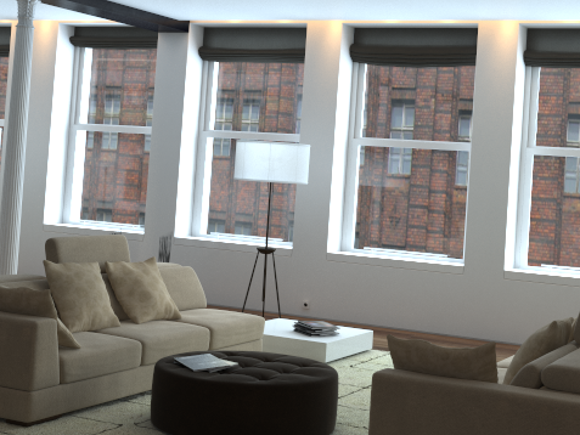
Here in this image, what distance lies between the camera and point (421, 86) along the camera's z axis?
10808mm

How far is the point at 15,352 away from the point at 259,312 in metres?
5.34

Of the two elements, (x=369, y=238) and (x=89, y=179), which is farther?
(x=89, y=179)

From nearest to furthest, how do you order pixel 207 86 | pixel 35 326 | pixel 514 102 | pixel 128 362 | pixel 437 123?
pixel 35 326
pixel 128 362
pixel 514 102
pixel 437 123
pixel 207 86

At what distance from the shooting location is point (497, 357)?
923 centimetres

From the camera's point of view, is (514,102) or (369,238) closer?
(514,102)

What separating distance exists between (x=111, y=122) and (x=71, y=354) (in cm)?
669

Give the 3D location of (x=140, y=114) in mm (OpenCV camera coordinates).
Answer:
(-1710, -1181, 12405)

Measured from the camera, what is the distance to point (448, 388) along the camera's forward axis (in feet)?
15.9

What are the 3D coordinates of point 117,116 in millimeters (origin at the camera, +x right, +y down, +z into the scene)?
(-1995, -1180, 12554)

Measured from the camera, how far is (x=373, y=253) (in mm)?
11023

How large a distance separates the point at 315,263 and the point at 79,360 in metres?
4.93

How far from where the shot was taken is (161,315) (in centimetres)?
755

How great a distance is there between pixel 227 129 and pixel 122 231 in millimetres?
1638

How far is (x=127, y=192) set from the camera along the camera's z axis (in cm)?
1245

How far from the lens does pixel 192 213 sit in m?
12.0

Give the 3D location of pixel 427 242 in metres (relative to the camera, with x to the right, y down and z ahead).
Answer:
(1.37, 0.25, 10.76)

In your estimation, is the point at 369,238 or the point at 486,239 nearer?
the point at 486,239

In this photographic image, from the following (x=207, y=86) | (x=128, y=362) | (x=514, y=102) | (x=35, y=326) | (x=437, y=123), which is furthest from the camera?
(x=207, y=86)

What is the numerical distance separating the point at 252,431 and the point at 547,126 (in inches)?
219

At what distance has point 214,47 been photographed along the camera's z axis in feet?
38.7

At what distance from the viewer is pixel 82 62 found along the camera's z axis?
41.9 feet

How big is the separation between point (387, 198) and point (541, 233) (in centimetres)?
163
